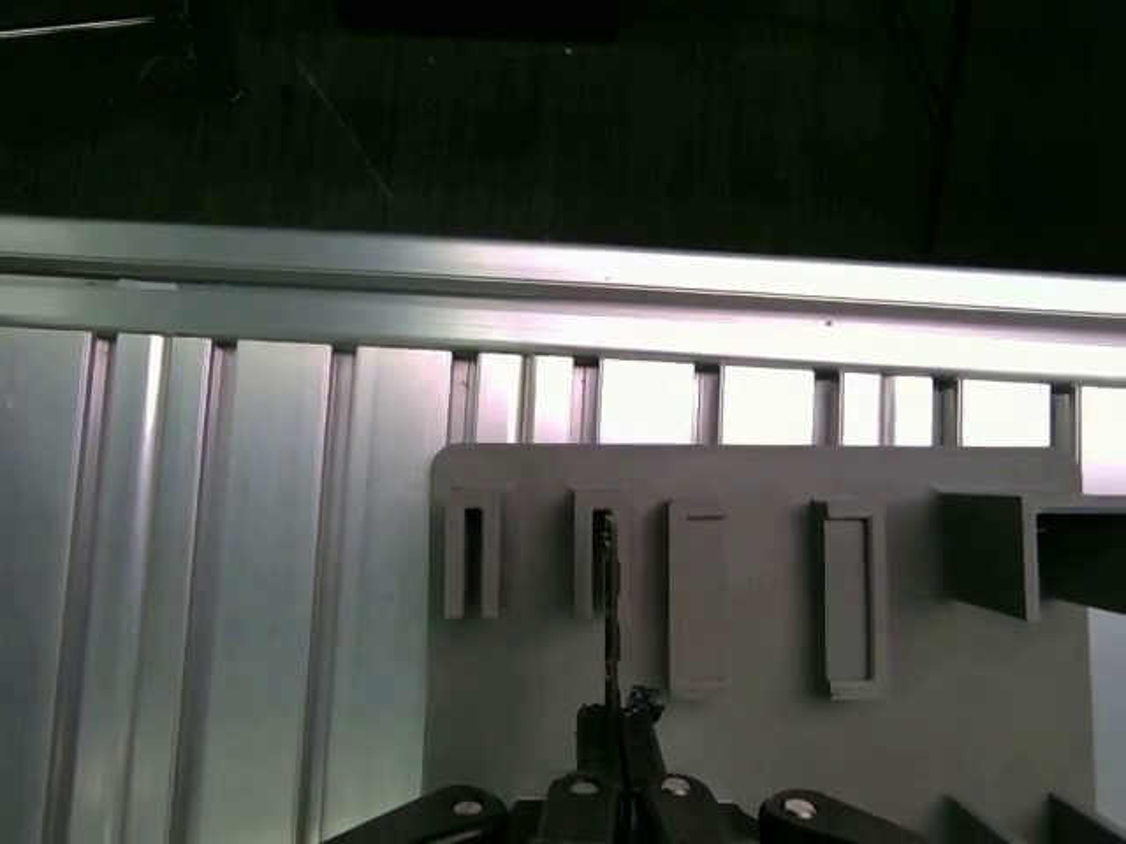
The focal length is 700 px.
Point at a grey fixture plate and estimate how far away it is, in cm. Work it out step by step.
Position in the image: (928, 698)
Endpoints: (431, 639), (1087, 644)
Size in the image = √((1087 − 431)² + (644 − 639)²) = 656 px
Real size ≈ 20.8 cm
Distance = focal length × real size / size in the image = 700 × 20.8 / 656 = 22.2 cm
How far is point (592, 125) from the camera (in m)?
1.06
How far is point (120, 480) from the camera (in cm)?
22.0
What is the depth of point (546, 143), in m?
1.05
